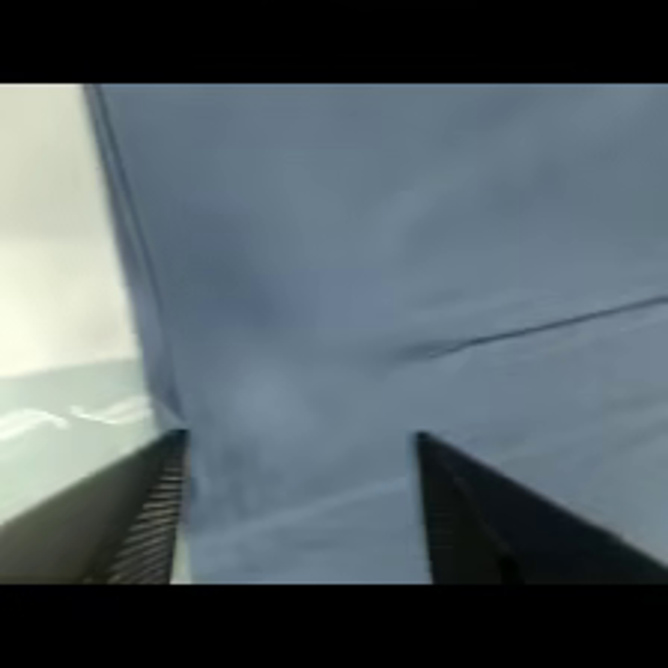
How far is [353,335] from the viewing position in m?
0.225

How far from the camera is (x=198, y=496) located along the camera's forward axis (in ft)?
0.813

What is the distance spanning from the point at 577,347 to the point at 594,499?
0.301ft

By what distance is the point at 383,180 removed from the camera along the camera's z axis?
198 mm

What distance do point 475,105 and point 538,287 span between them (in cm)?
6.9

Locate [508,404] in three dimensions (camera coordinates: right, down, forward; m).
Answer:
(0.072, 0.021, 0.262)

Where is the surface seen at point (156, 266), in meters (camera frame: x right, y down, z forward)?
(-0.042, -0.021, 0.195)

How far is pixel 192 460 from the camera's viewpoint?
0.778ft

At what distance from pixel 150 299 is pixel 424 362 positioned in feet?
0.307

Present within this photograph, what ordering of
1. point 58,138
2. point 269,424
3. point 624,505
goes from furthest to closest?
point 624,505, point 269,424, point 58,138

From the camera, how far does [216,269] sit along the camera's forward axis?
20.0 centimetres

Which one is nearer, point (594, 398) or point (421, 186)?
point (421, 186)

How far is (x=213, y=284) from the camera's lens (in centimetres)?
20.2

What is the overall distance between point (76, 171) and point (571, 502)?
0.789ft

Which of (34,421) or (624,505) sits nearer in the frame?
(34,421)

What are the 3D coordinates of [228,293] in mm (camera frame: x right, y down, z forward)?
(-24, -15, 205)

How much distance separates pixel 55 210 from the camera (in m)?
0.179

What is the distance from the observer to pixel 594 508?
31.4 centimetres

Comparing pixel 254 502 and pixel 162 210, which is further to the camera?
pixel 254 502

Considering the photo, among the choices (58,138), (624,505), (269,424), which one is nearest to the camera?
(58,138)

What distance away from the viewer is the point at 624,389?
0.274 meters

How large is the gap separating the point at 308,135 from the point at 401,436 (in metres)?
0.117

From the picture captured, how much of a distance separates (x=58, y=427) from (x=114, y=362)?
0.094 ft
